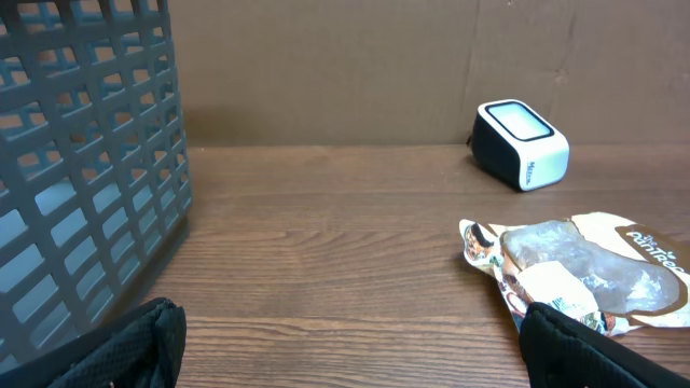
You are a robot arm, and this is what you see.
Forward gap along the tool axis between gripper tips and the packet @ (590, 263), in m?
0.172 m.
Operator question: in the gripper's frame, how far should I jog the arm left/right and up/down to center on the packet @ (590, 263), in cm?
21.0 cm to the right / 11.2 cm down.
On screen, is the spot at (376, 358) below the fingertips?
Yes.
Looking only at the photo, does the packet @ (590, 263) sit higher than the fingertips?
Yes.
